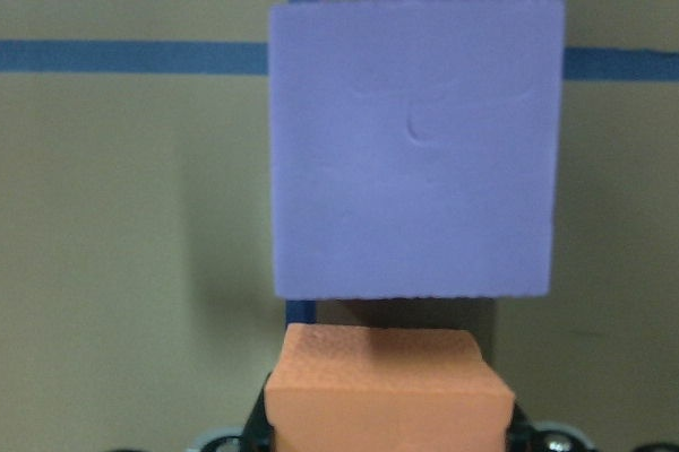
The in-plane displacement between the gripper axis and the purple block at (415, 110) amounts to 0.004 m to the right and 0.080 m up.
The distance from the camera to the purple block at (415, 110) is 0.105 m.
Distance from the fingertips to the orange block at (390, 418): 0.043 m.
